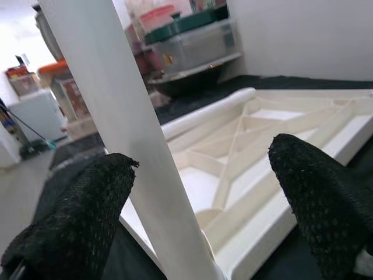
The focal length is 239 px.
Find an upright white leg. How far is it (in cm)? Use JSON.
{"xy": [125, 131], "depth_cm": 11.7}
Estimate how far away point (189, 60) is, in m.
0.841
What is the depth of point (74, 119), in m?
1.072
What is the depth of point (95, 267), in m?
0.067
